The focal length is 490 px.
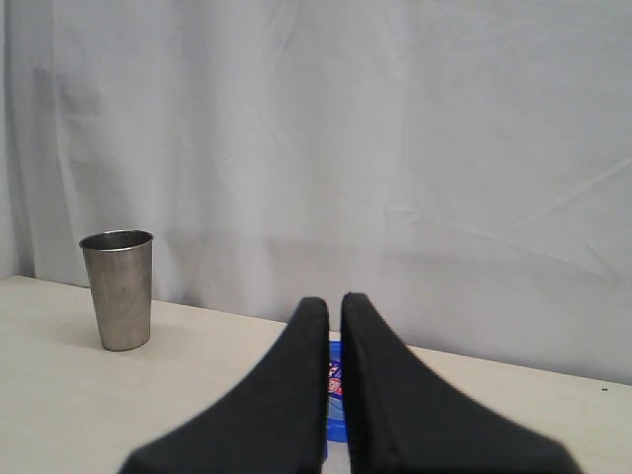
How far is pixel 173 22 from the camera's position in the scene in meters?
0.72

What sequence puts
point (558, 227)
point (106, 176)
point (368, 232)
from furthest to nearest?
point (106, 176)
point (368, 232)
point (558, 227)

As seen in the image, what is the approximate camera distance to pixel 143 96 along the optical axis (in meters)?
0.76

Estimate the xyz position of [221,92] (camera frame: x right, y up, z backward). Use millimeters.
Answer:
(-137, 185, -718)

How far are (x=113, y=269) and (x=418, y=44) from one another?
0.48 m

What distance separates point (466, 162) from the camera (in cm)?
62.6

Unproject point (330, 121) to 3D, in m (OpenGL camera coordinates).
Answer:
(0.022, 0.133, -0.674)

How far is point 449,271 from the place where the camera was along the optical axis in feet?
2.20

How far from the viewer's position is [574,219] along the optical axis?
599mm

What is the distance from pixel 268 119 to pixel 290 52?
0.321ft

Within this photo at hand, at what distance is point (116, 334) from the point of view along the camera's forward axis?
66.8 cm

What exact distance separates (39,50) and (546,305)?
2.831 feet

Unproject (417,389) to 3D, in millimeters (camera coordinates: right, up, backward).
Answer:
(15, -25, -73)

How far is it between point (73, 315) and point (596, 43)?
81.0cm

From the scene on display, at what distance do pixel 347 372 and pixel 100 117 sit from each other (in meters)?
0.81

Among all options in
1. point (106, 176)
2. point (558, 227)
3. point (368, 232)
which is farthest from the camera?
point (106, 176)

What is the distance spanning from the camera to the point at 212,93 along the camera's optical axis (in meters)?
0.72

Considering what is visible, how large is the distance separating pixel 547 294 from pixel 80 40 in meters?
0.78

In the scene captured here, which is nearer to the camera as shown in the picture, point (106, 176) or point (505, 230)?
point (505, 230)

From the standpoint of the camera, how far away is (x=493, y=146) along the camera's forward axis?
610 millimetres

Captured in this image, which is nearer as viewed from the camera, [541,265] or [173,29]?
[541,265]

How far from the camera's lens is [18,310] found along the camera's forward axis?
792 mm
